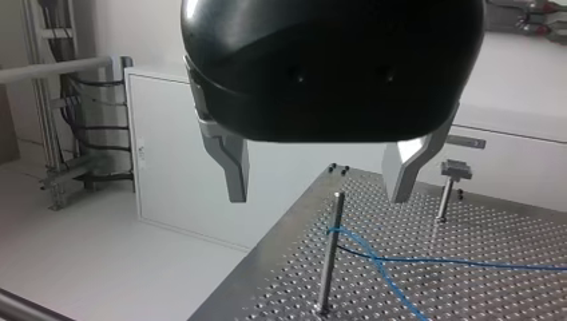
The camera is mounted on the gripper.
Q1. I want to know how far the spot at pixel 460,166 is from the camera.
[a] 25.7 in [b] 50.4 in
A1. a

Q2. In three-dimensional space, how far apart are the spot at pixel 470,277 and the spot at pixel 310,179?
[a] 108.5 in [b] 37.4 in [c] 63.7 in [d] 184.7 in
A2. b

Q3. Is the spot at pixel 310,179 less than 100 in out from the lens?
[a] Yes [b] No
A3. a

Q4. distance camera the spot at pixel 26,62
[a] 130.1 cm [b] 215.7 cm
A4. b

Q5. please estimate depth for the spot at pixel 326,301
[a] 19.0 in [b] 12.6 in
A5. a

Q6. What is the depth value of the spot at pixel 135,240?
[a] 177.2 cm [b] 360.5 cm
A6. a

